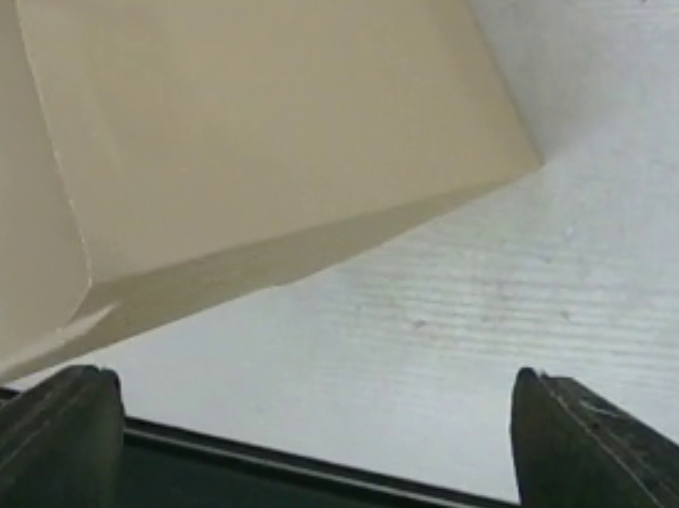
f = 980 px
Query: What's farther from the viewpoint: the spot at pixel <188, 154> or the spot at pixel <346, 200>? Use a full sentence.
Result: Looking at the spot at pixel <188, 154> and the spot at pixel <346, 200>, the one further back is the spot at pixel <346, 200>.
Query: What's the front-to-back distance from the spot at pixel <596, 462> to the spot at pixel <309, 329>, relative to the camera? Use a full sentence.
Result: The camera's distance to the spot at pixel <309, 329> is greater than its distance to the spot at pixel <596, 462> by 389 mm.
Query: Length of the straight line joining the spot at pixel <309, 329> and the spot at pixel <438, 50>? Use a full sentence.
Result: The actual distance between the spot at pixel <309, 329> and the spot at pixel <438, 50> is close to 172 mm.
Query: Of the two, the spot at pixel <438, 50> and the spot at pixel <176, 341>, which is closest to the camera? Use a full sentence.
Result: Checking the spot at pixel <438, 50> against the spot at pixel <176, 341>, the one with less depth is the spot at pixel <438, 50>.
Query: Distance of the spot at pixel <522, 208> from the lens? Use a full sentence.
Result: The camera sees the spot at pixel <522, 208> at a depth of 422 mm.
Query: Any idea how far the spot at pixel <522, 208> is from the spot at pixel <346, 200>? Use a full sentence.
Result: The distance separating the spot at pixel <522, 208> and the spot at pixel <346, 200> is roughly 175 mm.
